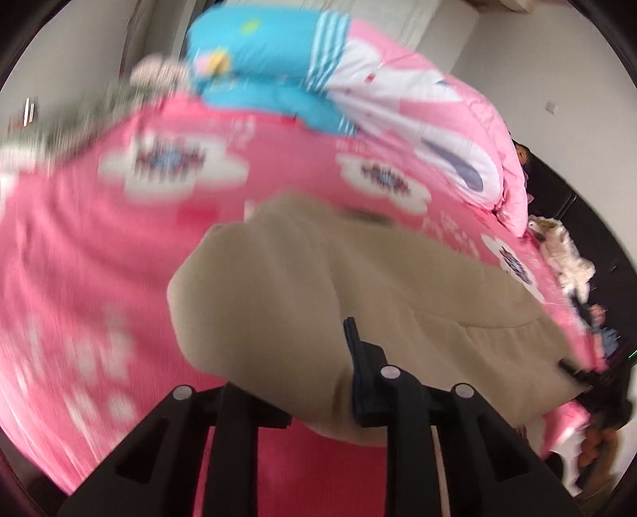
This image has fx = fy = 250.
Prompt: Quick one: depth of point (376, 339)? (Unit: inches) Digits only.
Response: 7.1

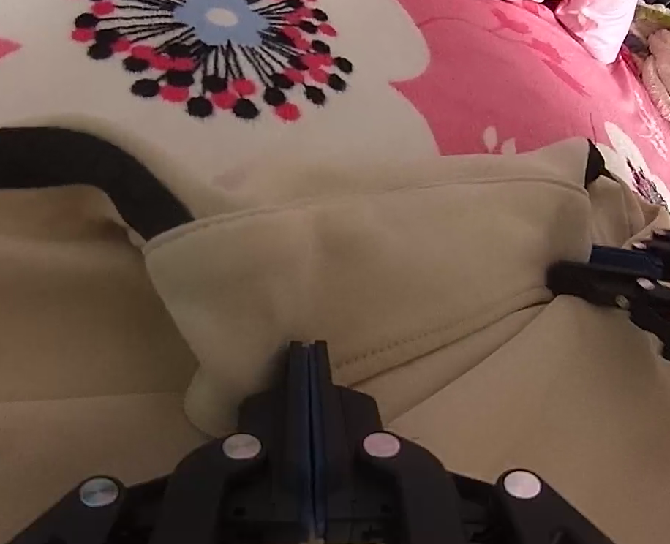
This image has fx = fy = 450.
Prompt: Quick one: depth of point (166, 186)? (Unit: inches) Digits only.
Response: 4.1

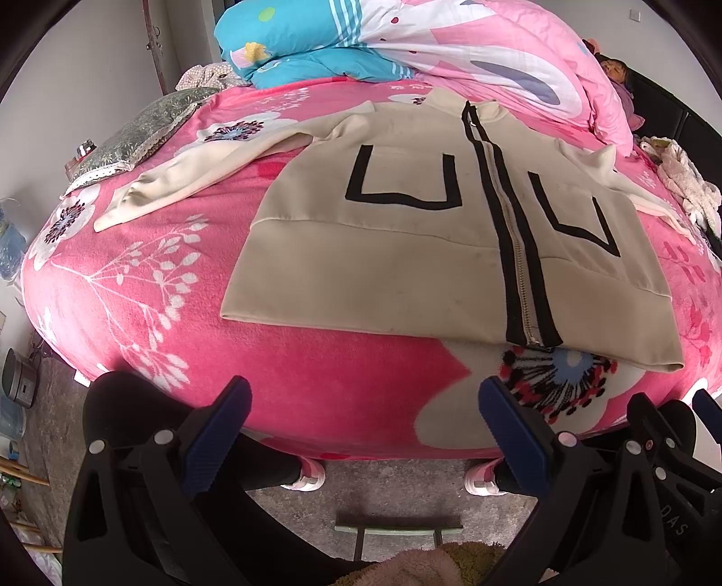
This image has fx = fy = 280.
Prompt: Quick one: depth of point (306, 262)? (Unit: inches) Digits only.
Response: 8.2

